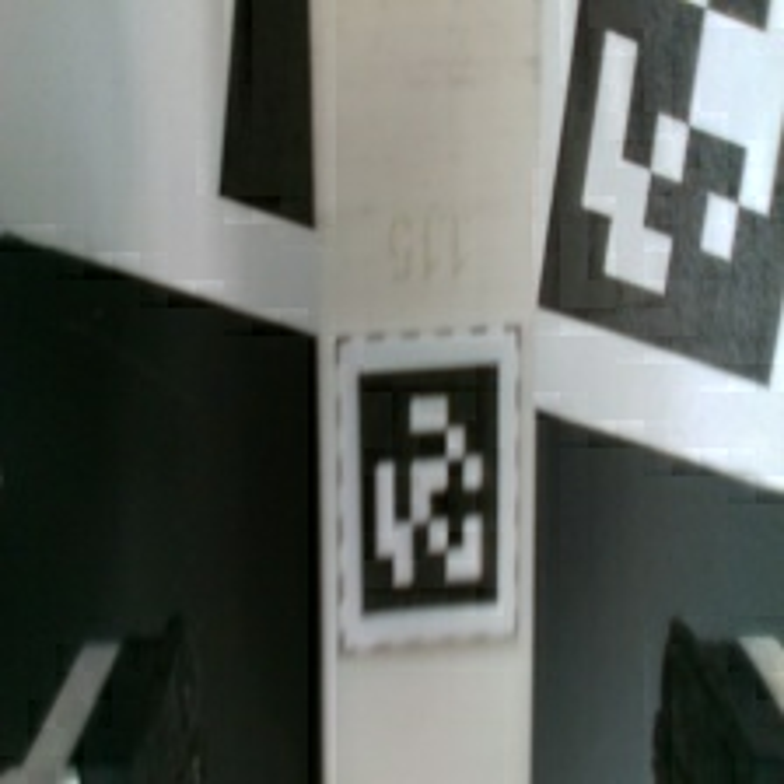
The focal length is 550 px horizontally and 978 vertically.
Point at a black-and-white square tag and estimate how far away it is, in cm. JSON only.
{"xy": [428, 425], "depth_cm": 7.2}
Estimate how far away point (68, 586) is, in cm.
10.8
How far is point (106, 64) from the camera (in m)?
0.098
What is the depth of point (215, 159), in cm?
10.1
